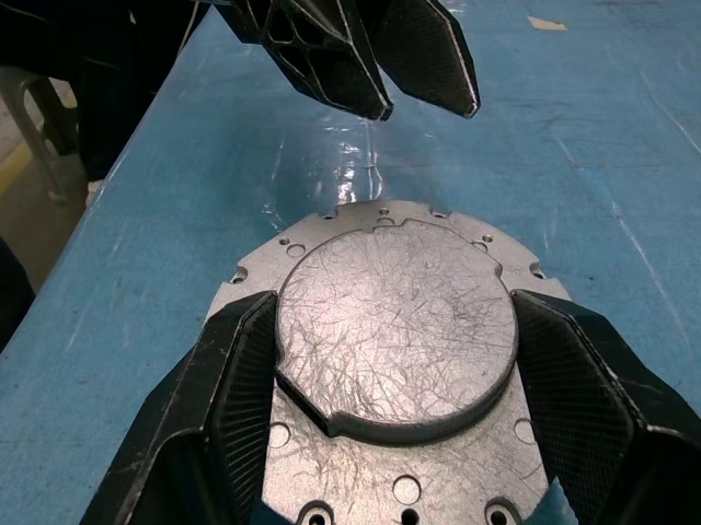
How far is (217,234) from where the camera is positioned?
18.8 centimetres

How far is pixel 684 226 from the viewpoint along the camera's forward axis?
0.186 meters

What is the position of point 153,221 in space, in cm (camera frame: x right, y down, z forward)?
(-8.6, -2.0, 19.5)

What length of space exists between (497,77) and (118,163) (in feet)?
0.782

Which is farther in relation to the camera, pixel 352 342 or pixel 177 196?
pixel 177 196

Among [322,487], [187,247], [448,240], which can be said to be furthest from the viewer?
[187,247]

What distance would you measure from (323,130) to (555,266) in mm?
140

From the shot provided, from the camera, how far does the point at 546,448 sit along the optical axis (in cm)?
8.2

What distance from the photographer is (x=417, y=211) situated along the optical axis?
0.126 m

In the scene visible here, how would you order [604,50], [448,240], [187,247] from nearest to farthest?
[448,240], [187,247], [604,50]

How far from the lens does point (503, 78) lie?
0.928 ft

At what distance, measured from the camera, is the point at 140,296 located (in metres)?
0.167

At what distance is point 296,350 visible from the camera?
0.295ft

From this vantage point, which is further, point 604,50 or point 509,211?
point 604,50

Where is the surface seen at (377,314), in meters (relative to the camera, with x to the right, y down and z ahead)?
(0.007, 0.011, 0.096)

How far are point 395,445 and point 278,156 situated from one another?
6.93 inches

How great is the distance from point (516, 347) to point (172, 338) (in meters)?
0.117

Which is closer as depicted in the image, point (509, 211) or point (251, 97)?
point (509, 211)

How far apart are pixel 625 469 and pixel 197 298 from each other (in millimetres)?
144

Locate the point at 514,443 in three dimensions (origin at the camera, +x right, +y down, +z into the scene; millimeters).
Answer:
(32, 33, 81)

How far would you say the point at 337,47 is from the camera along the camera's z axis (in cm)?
10.5

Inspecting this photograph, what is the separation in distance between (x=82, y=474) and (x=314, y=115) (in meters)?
0.203

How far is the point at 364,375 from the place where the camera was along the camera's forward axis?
8.6 cm
